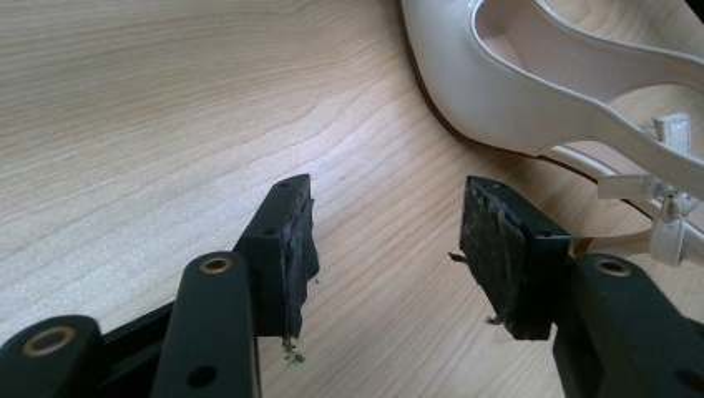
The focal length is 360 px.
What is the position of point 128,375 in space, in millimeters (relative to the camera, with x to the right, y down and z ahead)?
(-38, 30, 60)

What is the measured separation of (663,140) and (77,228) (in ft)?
0.58

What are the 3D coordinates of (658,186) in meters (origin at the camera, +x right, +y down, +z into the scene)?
(0.102, -0.004, 0.119)

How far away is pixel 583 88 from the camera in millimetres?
185

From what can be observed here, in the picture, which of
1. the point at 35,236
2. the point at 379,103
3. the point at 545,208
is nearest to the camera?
the point at 35,236

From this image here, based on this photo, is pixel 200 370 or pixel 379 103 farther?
pixel 379 103

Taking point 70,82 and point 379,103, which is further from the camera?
point 379,103

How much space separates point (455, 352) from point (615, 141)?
9.7 centimetres

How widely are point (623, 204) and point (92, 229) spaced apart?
274 millimetres

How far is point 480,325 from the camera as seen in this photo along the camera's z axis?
0.15 metres

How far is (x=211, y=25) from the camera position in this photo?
0.505 feet

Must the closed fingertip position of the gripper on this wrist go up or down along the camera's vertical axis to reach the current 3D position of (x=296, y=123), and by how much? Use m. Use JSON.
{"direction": "up", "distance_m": 0.034}

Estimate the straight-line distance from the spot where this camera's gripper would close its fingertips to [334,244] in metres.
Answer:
0.04

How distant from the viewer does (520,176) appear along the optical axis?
0.646 feet

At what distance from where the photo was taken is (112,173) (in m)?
0.12

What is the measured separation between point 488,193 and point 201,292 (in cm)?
7.0

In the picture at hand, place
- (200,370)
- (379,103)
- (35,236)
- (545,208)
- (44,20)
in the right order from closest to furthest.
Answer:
(200,370), (35,236), (44,20), (379,103), (545,208)

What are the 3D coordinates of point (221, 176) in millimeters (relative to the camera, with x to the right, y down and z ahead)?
(-48, -8, 133)

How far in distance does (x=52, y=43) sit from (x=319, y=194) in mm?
109

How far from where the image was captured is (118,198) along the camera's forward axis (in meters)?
0.12

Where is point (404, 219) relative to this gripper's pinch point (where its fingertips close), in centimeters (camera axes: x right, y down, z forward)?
(1.3, 0.7, 4.6)

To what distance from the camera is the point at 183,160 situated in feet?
0.43

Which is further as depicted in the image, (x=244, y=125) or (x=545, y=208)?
(x=545, y=208)

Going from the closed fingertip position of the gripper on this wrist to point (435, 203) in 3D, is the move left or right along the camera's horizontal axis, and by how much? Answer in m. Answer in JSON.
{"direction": "right", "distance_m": 0.029}

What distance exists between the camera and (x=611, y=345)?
0.05m

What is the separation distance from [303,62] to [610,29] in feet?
0.96

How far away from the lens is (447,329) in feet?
0.48
